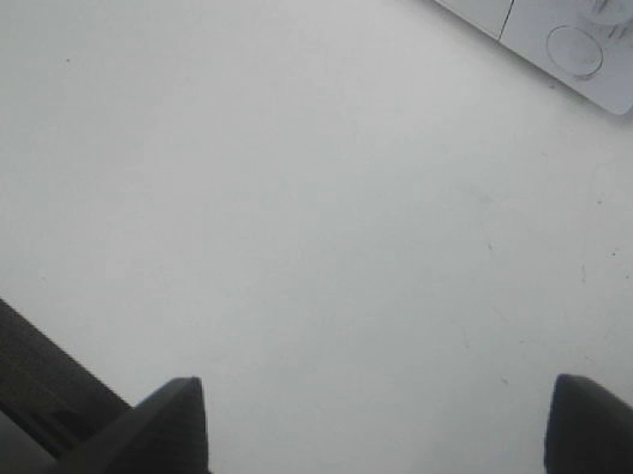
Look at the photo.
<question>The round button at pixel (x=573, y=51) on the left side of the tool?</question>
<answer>No</answer>
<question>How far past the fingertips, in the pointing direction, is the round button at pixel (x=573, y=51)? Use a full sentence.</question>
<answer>Along the gripper's pointing direction, the round button at pixel (x=573, y=51) lies ahead of the fingertips by 10.9 inches.</answer>
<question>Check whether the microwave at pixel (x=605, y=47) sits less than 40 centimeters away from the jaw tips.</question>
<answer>Yes</answer>
